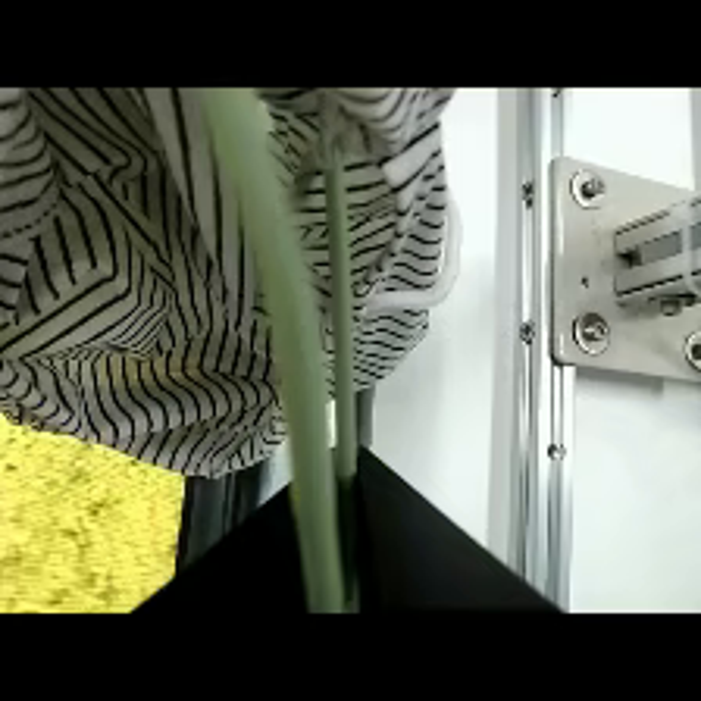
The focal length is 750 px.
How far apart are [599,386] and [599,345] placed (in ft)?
0.097

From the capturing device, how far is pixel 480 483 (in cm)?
33.0

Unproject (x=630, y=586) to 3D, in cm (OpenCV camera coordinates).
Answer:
(14.3, 10.6, 35.4)

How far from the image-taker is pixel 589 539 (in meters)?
0.348

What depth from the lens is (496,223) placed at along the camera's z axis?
1.159ft

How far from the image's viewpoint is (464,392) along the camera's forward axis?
334mm

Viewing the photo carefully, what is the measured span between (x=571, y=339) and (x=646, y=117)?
0.476 feet

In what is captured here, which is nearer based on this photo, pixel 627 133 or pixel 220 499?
pixel 220 499

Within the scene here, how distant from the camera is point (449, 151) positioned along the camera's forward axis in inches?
13.68

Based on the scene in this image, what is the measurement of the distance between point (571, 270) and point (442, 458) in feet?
0.347

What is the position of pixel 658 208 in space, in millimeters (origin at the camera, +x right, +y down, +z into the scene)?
(162, -76, 368)

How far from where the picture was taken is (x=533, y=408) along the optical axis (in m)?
0.337

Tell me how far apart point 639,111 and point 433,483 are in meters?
0.231

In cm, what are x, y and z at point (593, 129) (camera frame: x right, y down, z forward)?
(13.4, -11.8, 37.9)

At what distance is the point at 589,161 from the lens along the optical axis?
1.234ft

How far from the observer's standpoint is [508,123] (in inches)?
14.30

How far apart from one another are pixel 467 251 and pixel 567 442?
9.7 cm

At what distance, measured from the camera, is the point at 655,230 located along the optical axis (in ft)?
1.080
